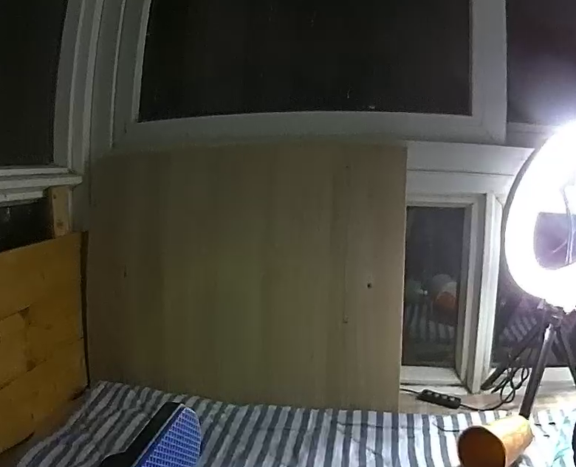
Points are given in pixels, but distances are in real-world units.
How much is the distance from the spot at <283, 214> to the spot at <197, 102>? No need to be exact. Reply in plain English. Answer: Around 29 cm.
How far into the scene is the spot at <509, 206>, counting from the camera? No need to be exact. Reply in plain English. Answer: 52 cm, roughly.
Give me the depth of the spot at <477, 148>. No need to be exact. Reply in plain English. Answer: Around 67 cm.
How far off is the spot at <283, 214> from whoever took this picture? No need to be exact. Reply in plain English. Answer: 72 cm.
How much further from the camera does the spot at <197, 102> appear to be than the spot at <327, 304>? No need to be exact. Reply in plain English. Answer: My estimate is 12 cm.
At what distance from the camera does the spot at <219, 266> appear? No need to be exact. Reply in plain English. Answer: Around 74 cm.
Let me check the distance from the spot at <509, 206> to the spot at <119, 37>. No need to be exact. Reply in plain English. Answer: approx 79 cm
